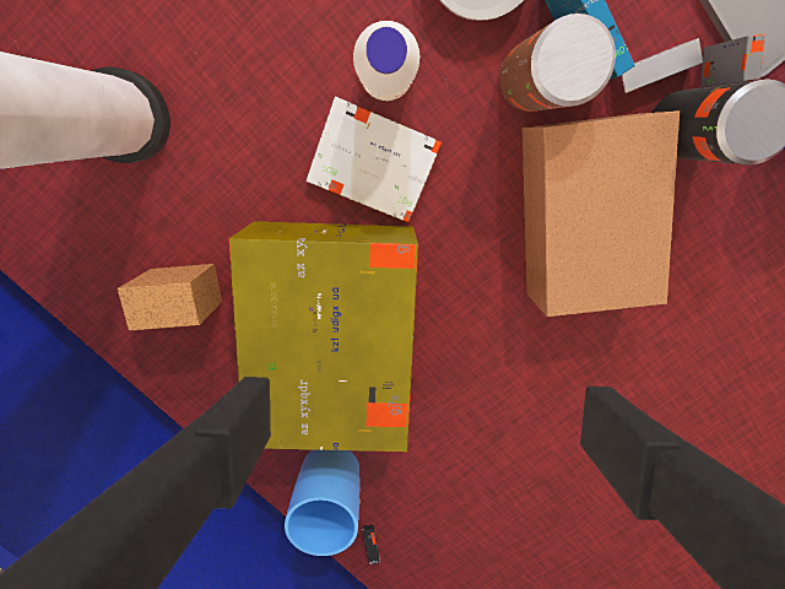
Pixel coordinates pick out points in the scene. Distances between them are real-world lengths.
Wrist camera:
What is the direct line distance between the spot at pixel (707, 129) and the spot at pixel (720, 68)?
~10.5 cm.
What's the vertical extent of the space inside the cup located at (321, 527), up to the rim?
~9.7 cm.
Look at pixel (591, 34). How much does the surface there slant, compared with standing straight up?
~90°.
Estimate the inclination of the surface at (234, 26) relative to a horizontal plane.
~0°.
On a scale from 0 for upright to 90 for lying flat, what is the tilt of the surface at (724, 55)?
~0°.
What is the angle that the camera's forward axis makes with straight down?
~18°.
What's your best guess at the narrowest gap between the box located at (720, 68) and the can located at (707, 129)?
~0.7 cm.
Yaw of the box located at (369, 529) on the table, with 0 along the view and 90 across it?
~7°.
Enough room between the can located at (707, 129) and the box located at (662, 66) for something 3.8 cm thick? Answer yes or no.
No.
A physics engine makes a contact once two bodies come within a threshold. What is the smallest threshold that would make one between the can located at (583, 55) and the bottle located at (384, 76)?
~8.6 cm.
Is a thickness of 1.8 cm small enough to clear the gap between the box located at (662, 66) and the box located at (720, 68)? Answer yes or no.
No.
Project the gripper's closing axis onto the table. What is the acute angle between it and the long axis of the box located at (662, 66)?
~23°.
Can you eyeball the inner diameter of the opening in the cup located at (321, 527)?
~7.4 cm.
